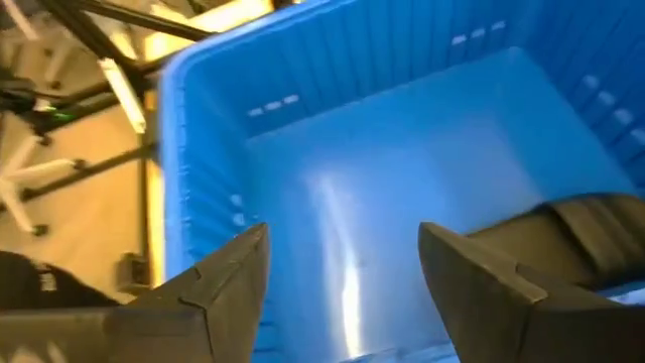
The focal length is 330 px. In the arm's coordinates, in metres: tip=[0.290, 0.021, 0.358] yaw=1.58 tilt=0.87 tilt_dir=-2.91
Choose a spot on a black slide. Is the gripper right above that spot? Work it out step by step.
Black slide: pixel (564, 242)
Going straight down, the gripper lands at: (400, 316)
Gap right in the image ~ 0.191 m
Gap up in the image ~ 0.070 m
Image right, in the arm's axes = (cos(yaw), sin(yaw)) = (cos(1.58), sin(1.58)) = (-0.009, 1.000)
Image up, in the arm's axes = (-sin(yaw), cos(yaw)) = (-1.000, -0.009)
Move = gap right * image right + gap up * image up = 0.191 * (-0.009, 1.000) + 0.070 * (-1.000, -0.009) = (-0.072, 0.190) m
Target = tip + move = (0.290, 0.021) + (-0.072, 0.190) = (0.218, 0.211) m
Length of the move = sqrt((-0.072)**2 + 0.190**2) = 0.203 m
Lined up (within 0.02 m)? 0.203 >= 0.02, so no
